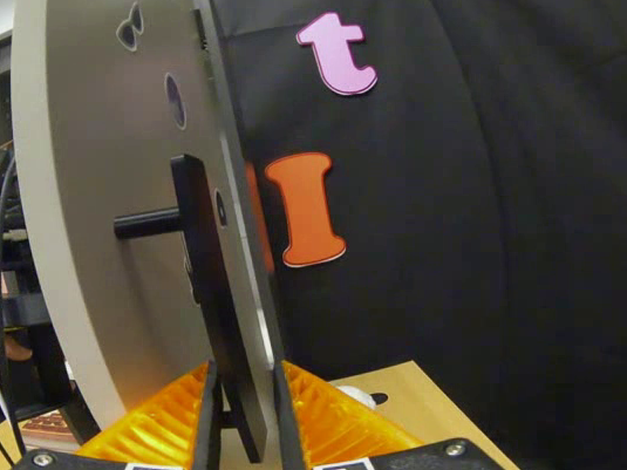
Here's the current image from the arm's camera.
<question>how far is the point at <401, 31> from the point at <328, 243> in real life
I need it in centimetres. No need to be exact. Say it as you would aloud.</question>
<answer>Fifty-seven centimetres</answer>
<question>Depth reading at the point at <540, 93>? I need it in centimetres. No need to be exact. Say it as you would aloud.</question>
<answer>Sixty-three centimetres</answer>
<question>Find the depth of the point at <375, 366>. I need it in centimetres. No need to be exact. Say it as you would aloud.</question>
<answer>Eighty centimetres</answer>
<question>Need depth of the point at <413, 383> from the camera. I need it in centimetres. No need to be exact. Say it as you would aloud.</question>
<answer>Seventy-one centimetres</answer>
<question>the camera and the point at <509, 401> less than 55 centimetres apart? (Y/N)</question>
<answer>N</answer>
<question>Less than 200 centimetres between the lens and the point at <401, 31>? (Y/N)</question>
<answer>Y</answer>
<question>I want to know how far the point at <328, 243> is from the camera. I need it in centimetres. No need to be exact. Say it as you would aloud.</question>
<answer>Seventy-five centimetres</answer>
